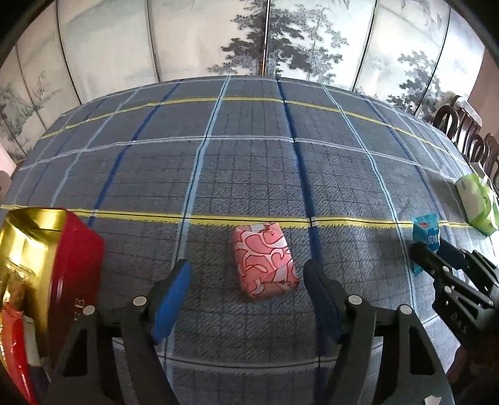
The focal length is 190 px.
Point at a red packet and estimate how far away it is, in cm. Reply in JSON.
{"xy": [265, 267], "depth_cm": 10.7}
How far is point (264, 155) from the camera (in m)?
0.19
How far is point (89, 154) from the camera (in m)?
0.20
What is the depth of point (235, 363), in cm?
9.4
